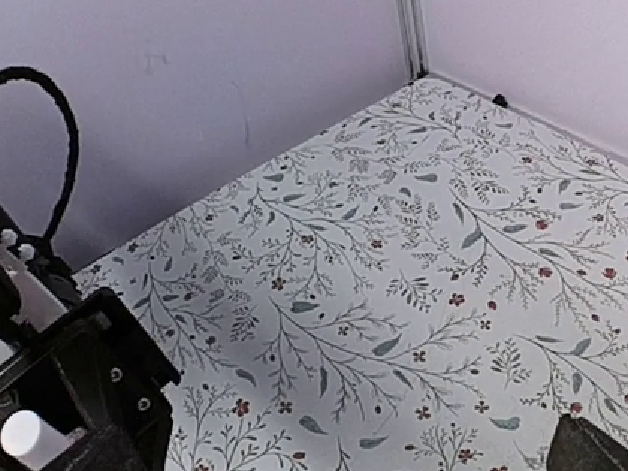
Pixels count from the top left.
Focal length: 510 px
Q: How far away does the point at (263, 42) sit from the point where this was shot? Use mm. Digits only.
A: 753
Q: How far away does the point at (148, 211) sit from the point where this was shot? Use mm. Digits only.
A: 793
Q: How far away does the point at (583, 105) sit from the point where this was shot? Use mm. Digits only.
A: 646
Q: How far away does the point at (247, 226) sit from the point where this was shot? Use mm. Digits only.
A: 689
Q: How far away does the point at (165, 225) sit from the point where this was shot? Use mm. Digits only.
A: 733
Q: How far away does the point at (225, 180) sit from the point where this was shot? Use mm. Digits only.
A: 846
